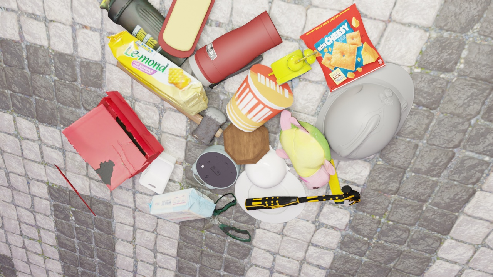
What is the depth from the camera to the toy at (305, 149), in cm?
86.0
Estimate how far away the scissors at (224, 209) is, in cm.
109.9
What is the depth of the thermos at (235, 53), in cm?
79.2
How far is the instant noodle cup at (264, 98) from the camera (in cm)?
83.4
